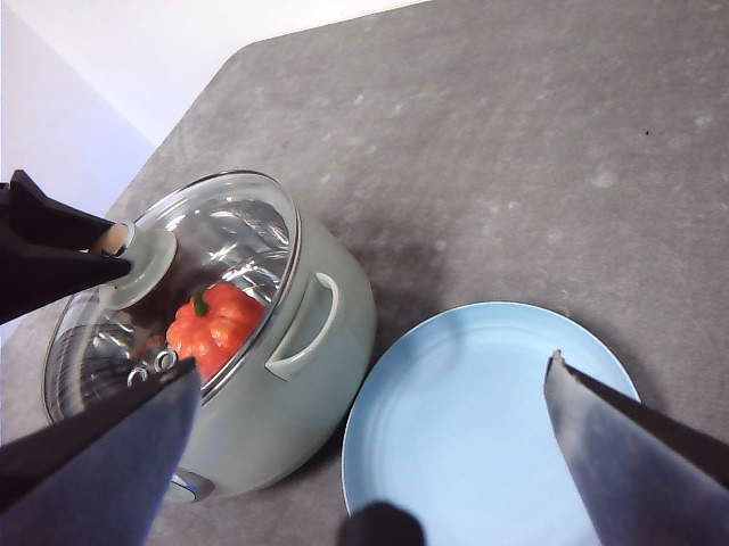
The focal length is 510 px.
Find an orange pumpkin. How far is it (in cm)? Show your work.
Location: (213, 323)
Opposite edges: (180, 358), (245, 293)
Size in pixels = sqrt((245 - 180)**2 + (358 - 293)**2) = 92 px
Physical size ~ 7.0 cm
Depth = focal length * physical size / size in pixels = 510 * 7.0 / 92 = 38.8 cm
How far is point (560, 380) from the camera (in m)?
0.10
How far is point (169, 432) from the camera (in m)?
0.09
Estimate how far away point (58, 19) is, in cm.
117.7
